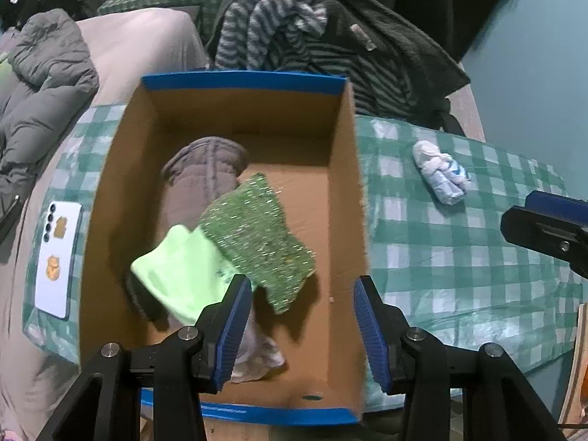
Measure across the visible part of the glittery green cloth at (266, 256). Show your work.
True span ≈ 10.8 cm
Edges: (226, 193), (294, 298)
Span in the image = √((294 - 226)² + (298 - 193)²) = 125 px
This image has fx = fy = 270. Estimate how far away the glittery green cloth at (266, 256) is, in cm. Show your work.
Distance = focal length × true span / span in the image = 270 × 10.8 / 125 = 23.3 cm
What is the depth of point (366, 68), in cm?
49.1
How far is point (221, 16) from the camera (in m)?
0.37
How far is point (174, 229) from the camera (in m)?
0.22
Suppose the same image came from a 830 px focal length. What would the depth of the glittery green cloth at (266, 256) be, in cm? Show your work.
Distance = focal length × true span / span in the image = 830 × 10.8 / 125 = 71.7 cm
